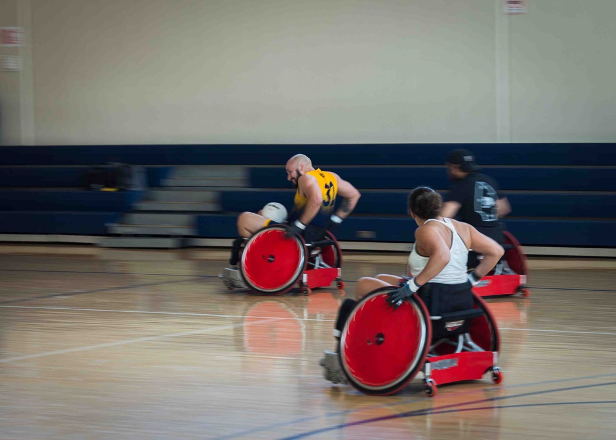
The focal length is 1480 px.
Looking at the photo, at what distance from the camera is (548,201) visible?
1675 cm

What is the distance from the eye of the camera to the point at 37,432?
5.76m

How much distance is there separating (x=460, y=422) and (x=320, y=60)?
48.9 feet

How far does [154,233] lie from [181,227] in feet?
1.28

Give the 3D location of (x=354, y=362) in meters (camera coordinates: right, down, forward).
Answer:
(0.20, 0.63, 6.55)

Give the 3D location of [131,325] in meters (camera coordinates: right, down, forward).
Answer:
(-1.16, 0.69, 9.77)

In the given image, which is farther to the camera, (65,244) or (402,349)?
(65,244)

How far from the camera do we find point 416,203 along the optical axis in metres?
6.64

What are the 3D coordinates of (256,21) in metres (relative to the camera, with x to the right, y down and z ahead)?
(-0.72, -2.81, 20.94)

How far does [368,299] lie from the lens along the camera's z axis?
6.58m

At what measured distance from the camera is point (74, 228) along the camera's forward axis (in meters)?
19.2

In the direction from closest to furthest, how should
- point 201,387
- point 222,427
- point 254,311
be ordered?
point 222,427, point 201,387, point 254,311

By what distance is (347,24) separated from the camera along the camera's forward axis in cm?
2009

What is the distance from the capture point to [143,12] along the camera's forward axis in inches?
858

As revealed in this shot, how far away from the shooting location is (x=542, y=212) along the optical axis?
1681 cm

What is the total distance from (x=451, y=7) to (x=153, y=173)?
4.58 m

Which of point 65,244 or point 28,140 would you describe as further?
point 28,140

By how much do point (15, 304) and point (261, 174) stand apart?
8.30 meters

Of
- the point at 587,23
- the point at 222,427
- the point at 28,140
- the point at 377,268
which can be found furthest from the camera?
the point at 28,140

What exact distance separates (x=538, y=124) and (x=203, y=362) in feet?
38.4

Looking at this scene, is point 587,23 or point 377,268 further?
point 587,23

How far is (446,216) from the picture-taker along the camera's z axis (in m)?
10.5

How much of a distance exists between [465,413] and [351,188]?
6.46 m
